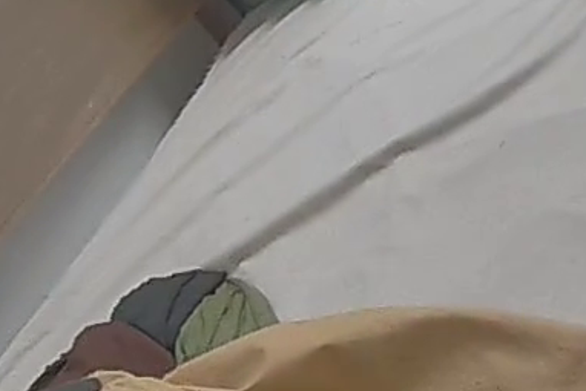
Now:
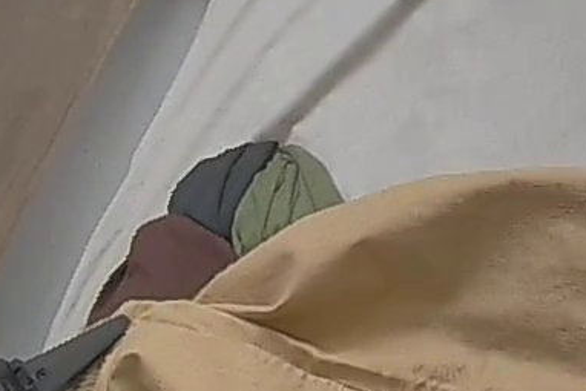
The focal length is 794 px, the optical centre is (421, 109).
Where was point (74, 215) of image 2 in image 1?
[4, 310]
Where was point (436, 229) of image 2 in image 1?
[387, 347]
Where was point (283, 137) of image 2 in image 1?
[230, 270]
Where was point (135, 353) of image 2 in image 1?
out of view
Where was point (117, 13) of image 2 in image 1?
[75, 131]
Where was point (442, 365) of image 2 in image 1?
out of view
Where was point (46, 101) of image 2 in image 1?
out of view
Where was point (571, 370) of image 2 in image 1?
out of view
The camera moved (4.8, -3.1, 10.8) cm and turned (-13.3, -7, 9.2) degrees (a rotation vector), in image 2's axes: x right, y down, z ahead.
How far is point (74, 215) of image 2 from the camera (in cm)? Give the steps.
Same point in image 1: (4, 310)
Lens distortion: too large to triangulate
Depth by eye ≈ 114.7 cm
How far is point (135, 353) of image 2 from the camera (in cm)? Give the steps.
Same point in image 1: out of view, so can't triangulate
Depth by eye ≈ 43.9 cm
